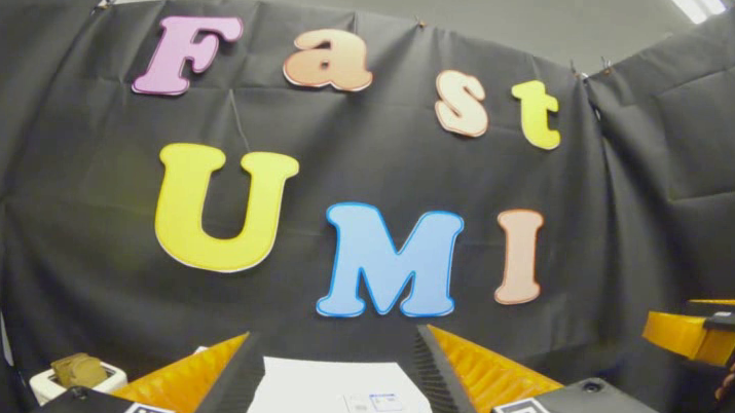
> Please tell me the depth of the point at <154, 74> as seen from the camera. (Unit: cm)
About 72.1 centimetres.
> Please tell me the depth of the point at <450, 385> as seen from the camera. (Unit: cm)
About 9.9 centimetres.
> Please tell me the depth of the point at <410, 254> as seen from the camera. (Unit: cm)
About 81.4 centimetres.
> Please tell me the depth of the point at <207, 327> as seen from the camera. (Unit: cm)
About 63.9 centimetres.
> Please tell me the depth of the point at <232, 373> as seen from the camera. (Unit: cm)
About 10.8 centimetres.
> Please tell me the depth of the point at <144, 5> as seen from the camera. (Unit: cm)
About 74.4 centimetres.
